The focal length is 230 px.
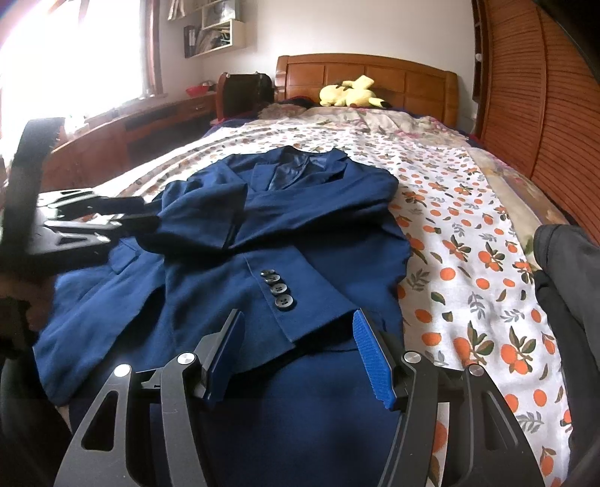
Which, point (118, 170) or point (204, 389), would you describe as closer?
point (204, 389)

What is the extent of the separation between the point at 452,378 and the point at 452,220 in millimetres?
356

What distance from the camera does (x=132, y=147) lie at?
104.9 cm

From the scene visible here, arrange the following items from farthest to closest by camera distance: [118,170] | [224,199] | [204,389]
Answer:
[118,170] > [224,199] > [204,389]

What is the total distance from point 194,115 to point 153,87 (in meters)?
0.60

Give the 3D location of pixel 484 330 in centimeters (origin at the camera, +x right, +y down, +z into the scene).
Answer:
(18.9, 7.8, 17.1)

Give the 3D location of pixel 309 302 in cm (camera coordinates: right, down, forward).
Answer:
(0.7, 3.6, 17.5)

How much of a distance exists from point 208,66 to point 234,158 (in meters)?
2.19

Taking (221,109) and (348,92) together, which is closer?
(221,109)

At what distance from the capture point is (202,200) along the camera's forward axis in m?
0.28

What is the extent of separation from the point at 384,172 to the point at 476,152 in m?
0.56

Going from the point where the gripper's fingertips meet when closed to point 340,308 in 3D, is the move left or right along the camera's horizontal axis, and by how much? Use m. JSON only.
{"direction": "right", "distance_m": 0.028}

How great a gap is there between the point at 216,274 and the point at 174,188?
29.3 centimetres

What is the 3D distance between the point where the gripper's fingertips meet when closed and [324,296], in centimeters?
5.1

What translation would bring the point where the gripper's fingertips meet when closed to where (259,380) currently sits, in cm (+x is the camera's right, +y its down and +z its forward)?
(-2.8, 4.8, 1.0)

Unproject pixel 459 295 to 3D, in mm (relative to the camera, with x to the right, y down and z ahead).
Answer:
(182, 46, 214)

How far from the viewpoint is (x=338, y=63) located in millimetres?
1350

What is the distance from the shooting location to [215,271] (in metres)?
0.22

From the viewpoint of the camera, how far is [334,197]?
1.109 ft

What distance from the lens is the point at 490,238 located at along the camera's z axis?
0.29 metres

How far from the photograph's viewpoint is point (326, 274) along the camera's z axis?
0.755ft

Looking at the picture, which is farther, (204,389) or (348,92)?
(348,92)

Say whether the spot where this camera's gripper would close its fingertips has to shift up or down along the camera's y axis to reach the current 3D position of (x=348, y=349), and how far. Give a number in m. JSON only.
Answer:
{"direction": "down", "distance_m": 0.026}

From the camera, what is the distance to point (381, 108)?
1.27 m

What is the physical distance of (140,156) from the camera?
3.705 ft

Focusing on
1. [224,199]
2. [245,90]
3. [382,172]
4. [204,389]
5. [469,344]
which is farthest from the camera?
[245,90]

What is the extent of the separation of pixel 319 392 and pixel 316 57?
212.4 centimetres
